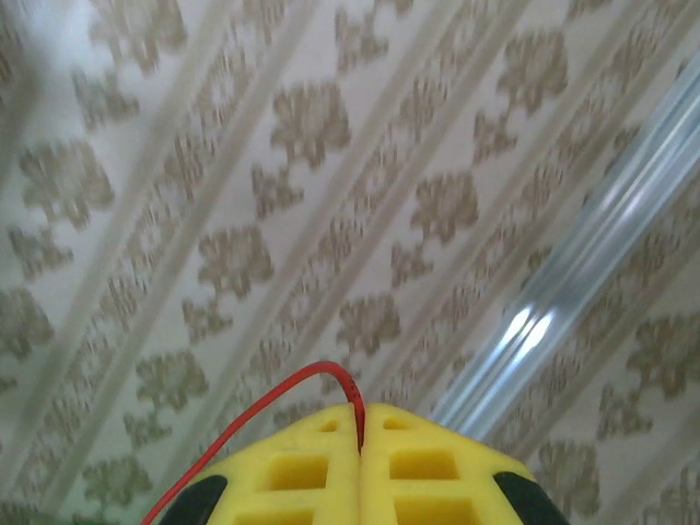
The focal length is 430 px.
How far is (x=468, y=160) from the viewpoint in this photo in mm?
378

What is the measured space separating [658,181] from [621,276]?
3.62 inches

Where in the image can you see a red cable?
(263, 405)

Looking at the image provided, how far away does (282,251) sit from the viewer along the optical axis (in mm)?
377

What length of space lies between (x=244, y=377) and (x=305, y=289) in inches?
4.31

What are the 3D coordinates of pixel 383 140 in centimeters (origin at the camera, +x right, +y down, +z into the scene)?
(2.5, -10.2, 35.8)

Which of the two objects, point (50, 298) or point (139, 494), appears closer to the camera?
point (50, 298)

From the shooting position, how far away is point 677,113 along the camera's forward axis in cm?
37.9

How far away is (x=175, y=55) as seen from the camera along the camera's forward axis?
1.013 feet

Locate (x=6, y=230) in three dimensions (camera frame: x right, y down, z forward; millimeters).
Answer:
(-271, -25, 329)

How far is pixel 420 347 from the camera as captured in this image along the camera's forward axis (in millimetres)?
440

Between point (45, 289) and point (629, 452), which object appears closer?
point (629, 452)

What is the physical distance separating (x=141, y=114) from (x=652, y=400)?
0.44m

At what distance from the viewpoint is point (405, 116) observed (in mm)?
354

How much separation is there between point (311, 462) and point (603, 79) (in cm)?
42.6

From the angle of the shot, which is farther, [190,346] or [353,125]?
[190,346]

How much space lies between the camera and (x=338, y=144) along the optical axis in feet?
1.16

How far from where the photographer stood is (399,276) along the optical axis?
40.6cm
